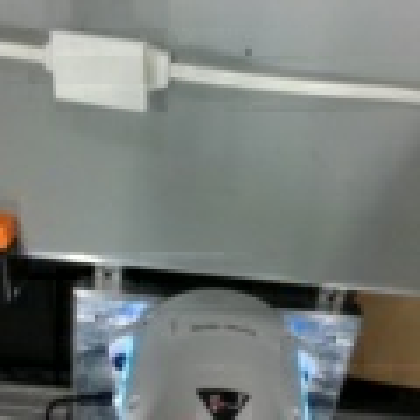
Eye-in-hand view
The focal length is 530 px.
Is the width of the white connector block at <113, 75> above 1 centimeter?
Yes
